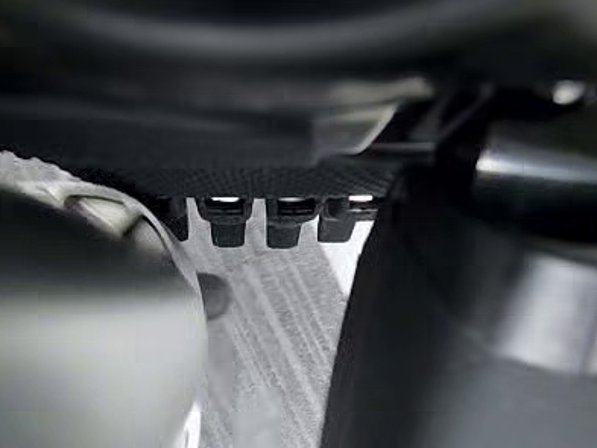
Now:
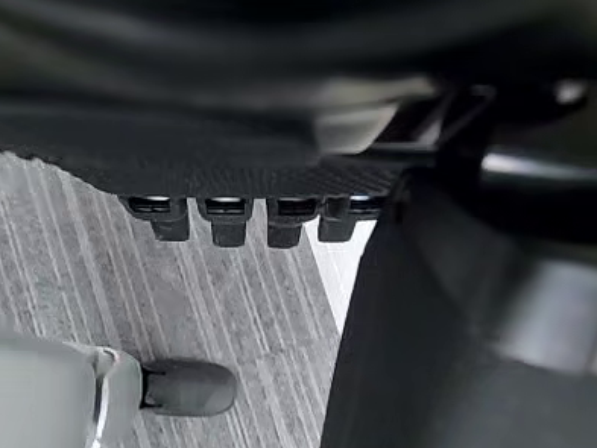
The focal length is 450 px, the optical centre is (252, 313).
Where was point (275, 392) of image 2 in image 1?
[261, 288]
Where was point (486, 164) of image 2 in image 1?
on the gripper
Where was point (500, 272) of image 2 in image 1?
on the gripper
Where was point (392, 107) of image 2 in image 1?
on the gripper
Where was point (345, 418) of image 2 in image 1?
on the gripper
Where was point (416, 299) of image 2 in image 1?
on the gripper
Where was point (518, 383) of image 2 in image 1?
on the gripper
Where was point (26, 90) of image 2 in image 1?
on the gripper
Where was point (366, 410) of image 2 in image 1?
on the gripper
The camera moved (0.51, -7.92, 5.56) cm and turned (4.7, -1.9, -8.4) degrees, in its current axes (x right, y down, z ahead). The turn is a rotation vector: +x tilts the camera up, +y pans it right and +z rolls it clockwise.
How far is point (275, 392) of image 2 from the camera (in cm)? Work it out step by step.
Match in image 1: (261, 288)
Lens distortion: small
Corrected for the turn = (261, 288) rotated by (-4.7, 1.9, 8.4) degrees = (277, 327)
Parallax in y = 327 - 392 = -65 px
Pixels from centre = 327 - 313 = 14 px
Depth = (focal length * move down - pixels from centre * move ahead) / parallax = (450 * (-7.92) - 14 * 5.56) / (-65) = (-3564 - 77.84) / (-65) = -3641.84 / (-65) = 56.0 cm
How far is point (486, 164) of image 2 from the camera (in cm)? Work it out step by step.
Match in image 1: it moves with the camera, so can't triangulate
Depth: about 4.6 cm
